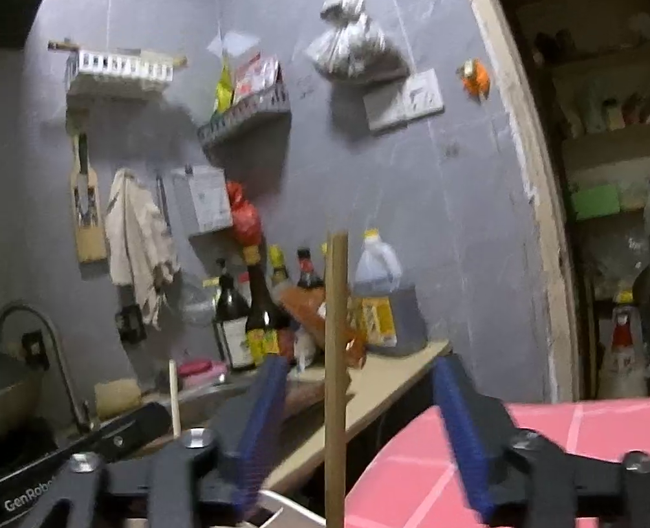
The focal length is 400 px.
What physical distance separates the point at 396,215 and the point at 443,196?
0.372 feet

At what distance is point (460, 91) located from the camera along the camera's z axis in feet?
2.271

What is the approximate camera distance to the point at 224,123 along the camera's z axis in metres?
0.951

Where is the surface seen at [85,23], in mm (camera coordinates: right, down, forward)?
(-629, -606, 743)

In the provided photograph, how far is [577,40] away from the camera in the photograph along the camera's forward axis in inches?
57.55

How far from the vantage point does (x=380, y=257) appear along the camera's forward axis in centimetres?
78.0

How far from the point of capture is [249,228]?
1.011 m

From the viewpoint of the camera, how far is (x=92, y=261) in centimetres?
75.5

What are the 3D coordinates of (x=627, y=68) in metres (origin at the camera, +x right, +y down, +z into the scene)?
(1.450, -0.957, 1.339)

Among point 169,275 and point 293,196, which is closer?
point 169,275

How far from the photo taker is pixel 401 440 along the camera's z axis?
413mm

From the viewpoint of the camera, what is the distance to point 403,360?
0.735 meters

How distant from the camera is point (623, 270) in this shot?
1485mm

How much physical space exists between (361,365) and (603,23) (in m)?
2.005

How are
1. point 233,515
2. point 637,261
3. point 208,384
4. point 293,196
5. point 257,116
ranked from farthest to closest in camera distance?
1. point 637,261
2. point 293,196
3. point 257,116
4. point 208,384
5. point 233,515

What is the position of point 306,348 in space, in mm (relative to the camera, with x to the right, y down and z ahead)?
(-39, 177, 825)

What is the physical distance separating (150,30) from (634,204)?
2012 millimetres

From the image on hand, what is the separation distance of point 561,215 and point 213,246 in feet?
2.699

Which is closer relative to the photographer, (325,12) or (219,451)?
(219,451)

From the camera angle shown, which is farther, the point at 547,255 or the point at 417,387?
the point at 417,387

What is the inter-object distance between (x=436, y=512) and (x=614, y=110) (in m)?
1.968

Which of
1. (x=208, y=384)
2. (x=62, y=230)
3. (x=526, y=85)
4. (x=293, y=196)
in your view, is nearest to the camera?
(x=526, y=85)

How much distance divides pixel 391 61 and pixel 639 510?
826mm
